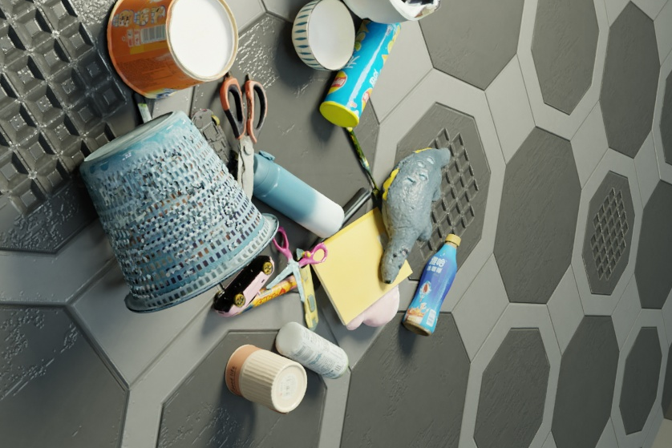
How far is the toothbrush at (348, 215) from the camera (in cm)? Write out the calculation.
Edge pixels: (300, 264), (374, 194)
Actual size across the view ≈ 17.9 cm
Size in the image = √((374 − 300)² + (264 − 194)²) = 102 px
Focal length ≈ 740 px
Distance = focal length × actual size ÷ size in the image = 740 × 17.9 ÷ 102 = 129.9 cm
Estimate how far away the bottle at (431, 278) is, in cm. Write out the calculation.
Edge pixels: (453, 233), (416, 333)
Actual size across the view ≈ 21.9 cm
Size in the image = √((453 − 416)² + (333 − 233)²) = 107 px
Distance = focal length × actual size ÷ size in the image = 740 × 21.9 ÷ 107 = 151.5 cm
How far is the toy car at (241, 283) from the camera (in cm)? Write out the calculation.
Edge pixels: (218, 313), (273, 261)
Actual size across the view ≈ 11.8 cm
Size in the image = √((273 − 218)² + (313 − 261)²) = 76 px
Distance = focal length × actual size ÷ size in the image = 740 × 11.8 ÷ 76 = 114.9 cm
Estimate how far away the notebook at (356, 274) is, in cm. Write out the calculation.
Edge pixels: (337, 231), (376, 301)
Actual size across the view ≈ 14.5 cm
Size in the image = √((376 − 337)² + (301 − 231)²) = 80 px
Distance = focal length × actual size ÷ size in the image = 740 × 14.5 ÷ 80 = 134.1 cm
